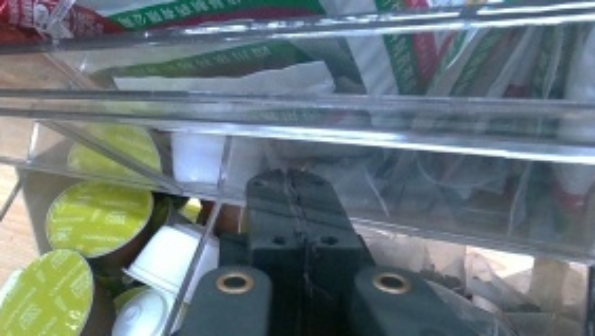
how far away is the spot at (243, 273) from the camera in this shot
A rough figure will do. 7 cm
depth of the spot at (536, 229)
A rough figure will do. 10 cm
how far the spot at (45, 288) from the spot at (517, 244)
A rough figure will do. 18 cm
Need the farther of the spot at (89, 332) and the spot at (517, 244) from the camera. the spot at (89, 332)
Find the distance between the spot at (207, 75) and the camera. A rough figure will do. 9 cm
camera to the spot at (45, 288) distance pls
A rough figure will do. 19 cm
